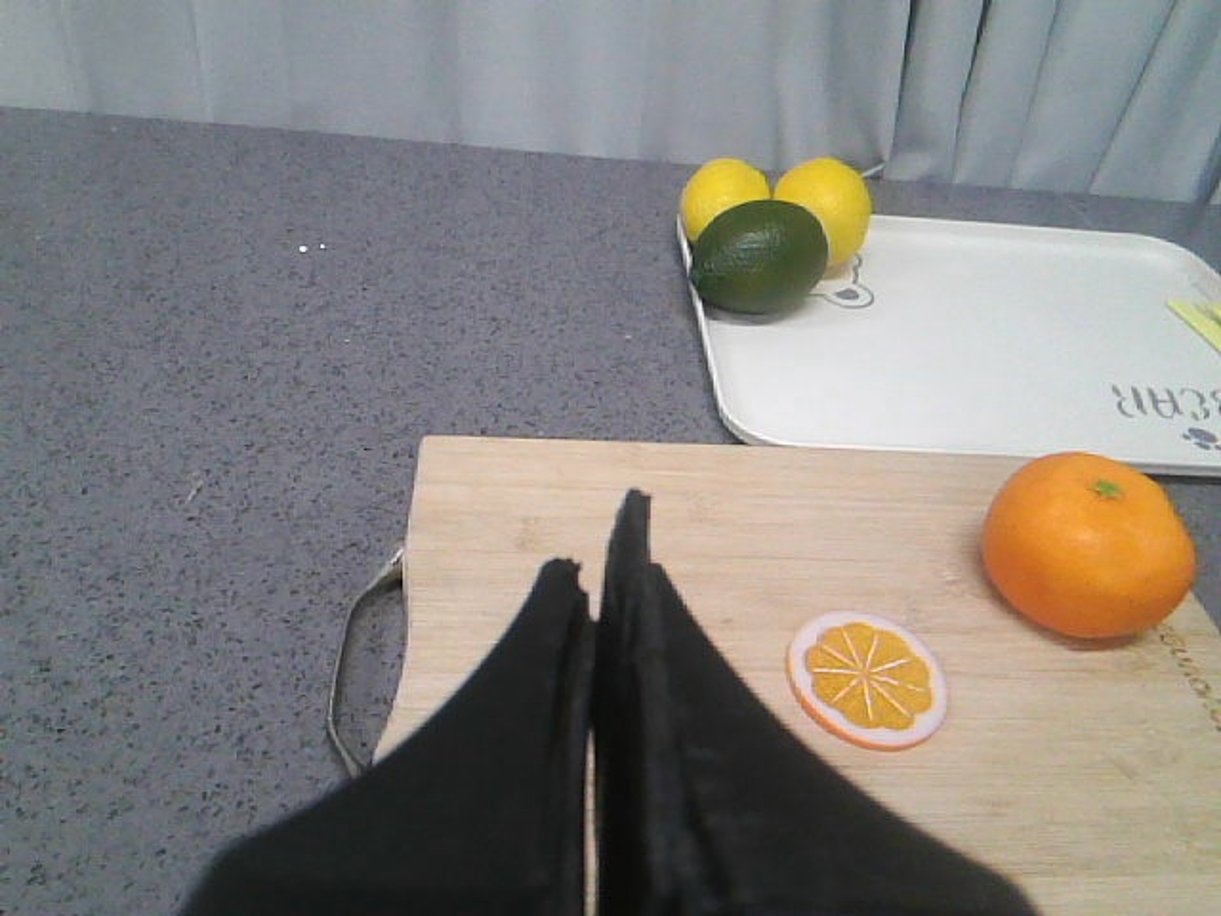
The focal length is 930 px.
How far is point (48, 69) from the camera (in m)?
0.666
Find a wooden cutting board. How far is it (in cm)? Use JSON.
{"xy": [1071, 768], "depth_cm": 32.9}
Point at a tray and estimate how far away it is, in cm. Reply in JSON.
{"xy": [968, 338], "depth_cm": 56.9}
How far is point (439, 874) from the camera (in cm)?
5.6
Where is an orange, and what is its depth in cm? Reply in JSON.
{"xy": [1088, 542], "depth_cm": 35.1}
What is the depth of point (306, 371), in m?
0.480
